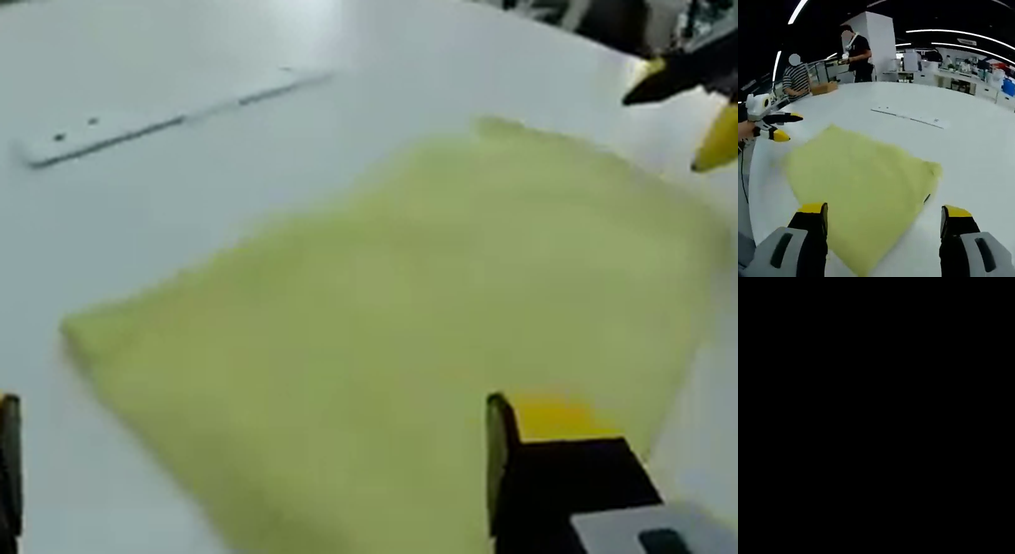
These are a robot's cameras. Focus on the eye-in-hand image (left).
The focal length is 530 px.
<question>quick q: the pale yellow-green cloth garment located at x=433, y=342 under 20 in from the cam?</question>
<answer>yes</answer>
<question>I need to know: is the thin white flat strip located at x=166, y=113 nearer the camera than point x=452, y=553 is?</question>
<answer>no</answer>
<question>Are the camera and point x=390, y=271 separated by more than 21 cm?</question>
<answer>yes</answer>
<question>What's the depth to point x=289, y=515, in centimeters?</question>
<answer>The depth is 16.9 cm.</answer>
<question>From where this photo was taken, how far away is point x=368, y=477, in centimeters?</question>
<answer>18.4 cm.</answer>
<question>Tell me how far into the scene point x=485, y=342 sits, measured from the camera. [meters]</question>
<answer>I'd say 0.242 m.</answer>
